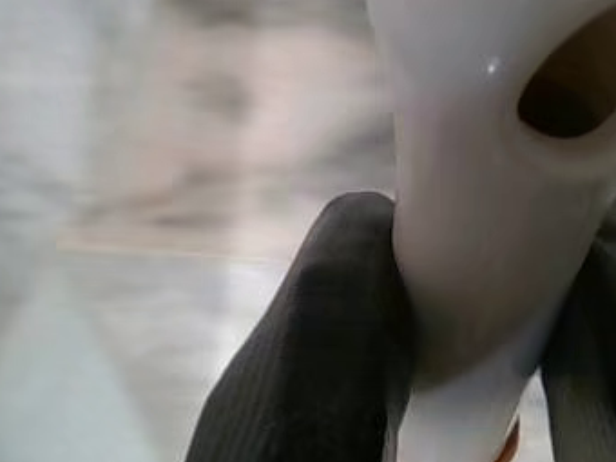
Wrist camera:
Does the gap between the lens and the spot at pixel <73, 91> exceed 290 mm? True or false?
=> True.
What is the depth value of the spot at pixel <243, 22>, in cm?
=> The camera is 63.8 cm from the spot at pixel <243, 22>.
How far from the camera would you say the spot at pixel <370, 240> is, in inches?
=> 3.1 in, roughly.
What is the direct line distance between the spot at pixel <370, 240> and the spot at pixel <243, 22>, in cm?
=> My estimate is 59.0 cm.
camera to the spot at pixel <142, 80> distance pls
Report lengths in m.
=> It's roughly 0.659 m from the lens.
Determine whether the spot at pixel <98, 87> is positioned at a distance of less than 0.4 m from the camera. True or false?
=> False.
